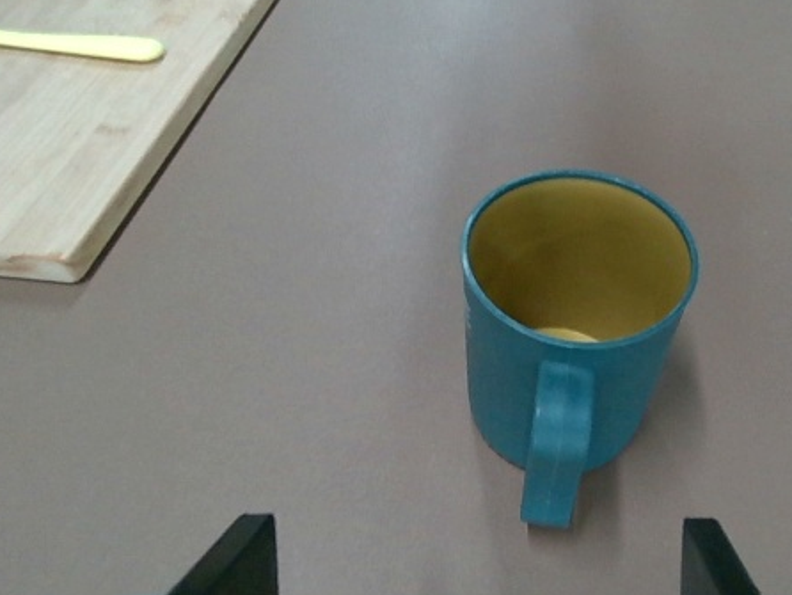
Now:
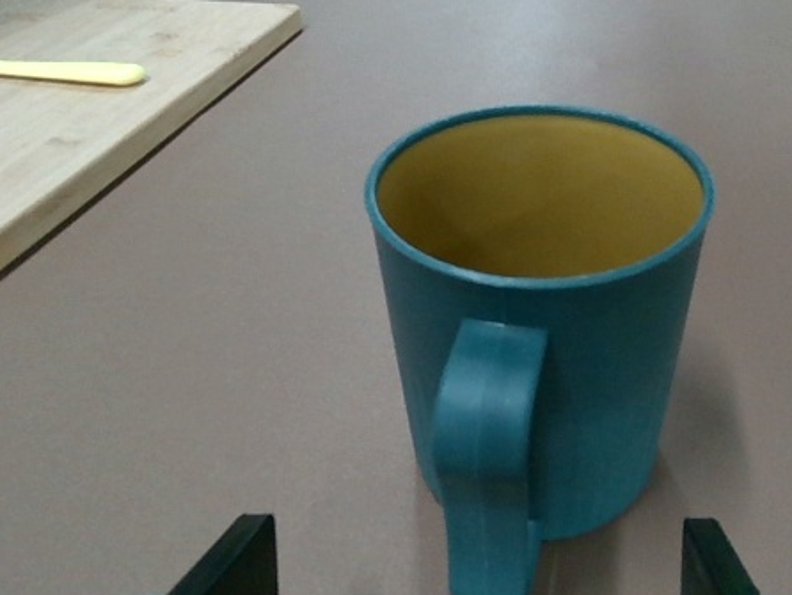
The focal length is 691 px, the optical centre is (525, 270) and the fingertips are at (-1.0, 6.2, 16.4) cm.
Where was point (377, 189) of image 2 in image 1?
[467, 250]
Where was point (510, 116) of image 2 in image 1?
[548, 179]
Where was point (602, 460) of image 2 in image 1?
[616, 430]
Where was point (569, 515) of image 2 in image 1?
[591, 460]
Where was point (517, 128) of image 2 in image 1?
[553, 187]
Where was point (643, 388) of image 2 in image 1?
[644, 383]
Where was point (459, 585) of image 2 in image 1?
[528, 514]
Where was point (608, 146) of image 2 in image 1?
[617, 202]
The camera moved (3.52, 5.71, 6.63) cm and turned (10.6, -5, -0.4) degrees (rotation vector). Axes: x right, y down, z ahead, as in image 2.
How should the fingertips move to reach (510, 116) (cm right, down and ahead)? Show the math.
In image 1: (548, 179)
Lens distortion: small
Corrected for the turn = (548, 179) rotated by (-10.6, 5, 0.4) degrees = (609, 308)
Disparity in y = 308 − 116 = 192 px
Pixels from centre = 308 − 270 = 38 px
Depth = (focal length × move down − pixels from centre × move ahead) ÷ disparity = (691 × 5.71 − 38 × 6.63) ÷ 192 = (3945.61 − 251.94) ÷ 192 = 3693.67 ÷ 192 = 19.2 cm
Right of the camera = (x − centre x) × depth ÷ focal length = (510 − 525) × 19.2 ÷ 691 = -0.4 cm
Down from the camera = (y − centre y) × depth ÷ focal length = (116 − 270) × 19.2 ÷ 691 = -4.3 cm
Offset = (right, down, depth) − fingertips = (-0.4, -4.3, 19.2) − (-1.0, 6.2, 16.4) = (0.6, -10.5, 2.8) cm
Would closing now pinch that exact spot? no
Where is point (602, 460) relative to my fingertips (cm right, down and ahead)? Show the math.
In image 1: (616, 430)
Lens distortion: small
Corrected for the turn = (616, 430) rotated by (-10.6, 5, 0.4) degrees = (685, 577)
Disparity in y = 577 − 460 = 117 px
Pixels from centre = 577 − 270 = 307 px
Depth = (focal length × move down − pixels from centre × move ahead) ÷ disparity = (691 × 5.71 − 307 × 6.63) ÷ 117 = (3945.61 − 2035.41) ÷ 117 = 1910.2 ÷ 117 = 16.3 cm
Right of the camera = (x − centre x) × depth ÷ focal length = (602 − 525) × 16.3 ÷ 691 = 1.8 cm
Down from the camera = (y − centre y) × depth ÷ focal length = (460 − 270) × 16.3 ÷ 691 = 4.5 cm
Offset = (right, down, depth) − fingertips = (1.8, 4.5, 16.3) − (-1.0, 6.2, 16.4) = (2.8, -1.7, -0.1) cm
Would closing now pinch that exact spot? maybe
